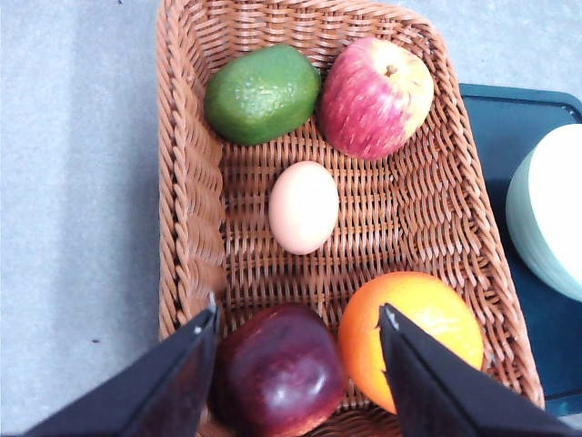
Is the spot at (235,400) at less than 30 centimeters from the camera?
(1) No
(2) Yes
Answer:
(2) Yes
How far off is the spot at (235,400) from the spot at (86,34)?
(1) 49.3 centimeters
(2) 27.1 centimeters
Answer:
(2) 27.1 centimeters
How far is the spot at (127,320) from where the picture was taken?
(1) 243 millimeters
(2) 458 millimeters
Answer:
(1) 243 millimeters
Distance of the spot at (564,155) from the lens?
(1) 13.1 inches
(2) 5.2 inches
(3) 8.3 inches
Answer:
(1) 13.1 inches
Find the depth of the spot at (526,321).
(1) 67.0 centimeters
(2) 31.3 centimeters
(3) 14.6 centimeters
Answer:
(2) 31.3 centimeters
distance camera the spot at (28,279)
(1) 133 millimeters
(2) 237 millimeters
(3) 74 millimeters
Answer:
(2) 237 millimeters
